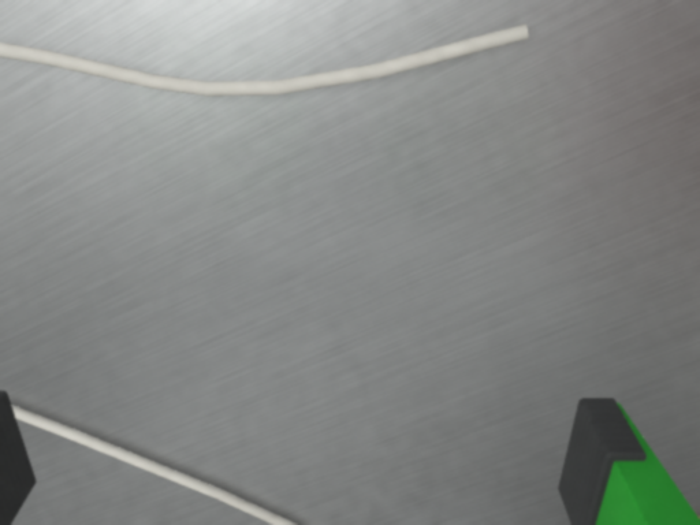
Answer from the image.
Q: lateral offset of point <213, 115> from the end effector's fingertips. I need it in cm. Left 2.8 cm
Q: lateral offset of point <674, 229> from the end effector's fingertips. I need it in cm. Right 10.6 cm
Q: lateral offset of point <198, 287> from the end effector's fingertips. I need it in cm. Left 3.8 cm
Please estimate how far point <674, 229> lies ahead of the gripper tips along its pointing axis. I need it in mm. 78 mm
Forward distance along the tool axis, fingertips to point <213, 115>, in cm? 8.0 cm
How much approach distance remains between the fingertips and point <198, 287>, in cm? 7.9 cm
